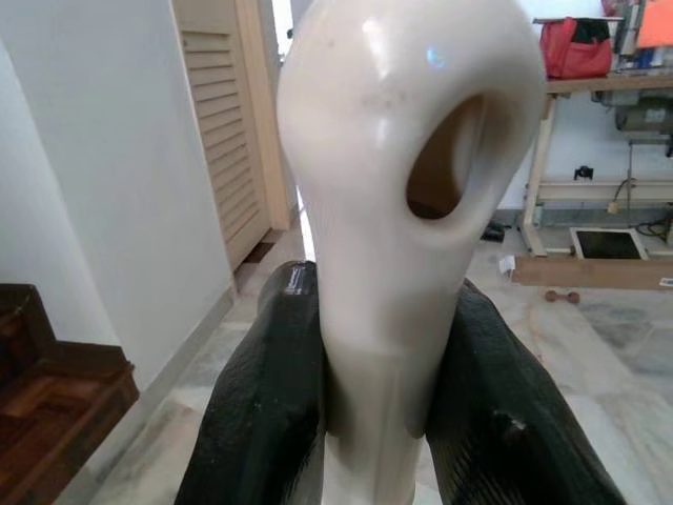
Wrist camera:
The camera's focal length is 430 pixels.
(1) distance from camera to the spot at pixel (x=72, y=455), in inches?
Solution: approx. 33.8 inches
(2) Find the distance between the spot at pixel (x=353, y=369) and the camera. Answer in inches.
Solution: approx. 2.6 inches
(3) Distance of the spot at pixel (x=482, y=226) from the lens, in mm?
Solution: approx. 61 millimeters
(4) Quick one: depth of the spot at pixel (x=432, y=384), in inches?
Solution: approx. 2.8 inches
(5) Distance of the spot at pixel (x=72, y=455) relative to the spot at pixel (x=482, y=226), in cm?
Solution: approx. 105.4 centimeters
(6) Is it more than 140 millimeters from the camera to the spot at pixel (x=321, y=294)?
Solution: no
